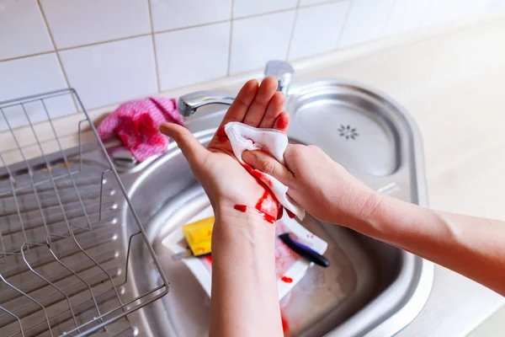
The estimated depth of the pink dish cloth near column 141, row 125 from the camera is 81.7cm.
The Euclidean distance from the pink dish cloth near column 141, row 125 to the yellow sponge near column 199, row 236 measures 23.2cm.
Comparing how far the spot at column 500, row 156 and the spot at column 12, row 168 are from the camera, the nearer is the spot at column 12, row 168.
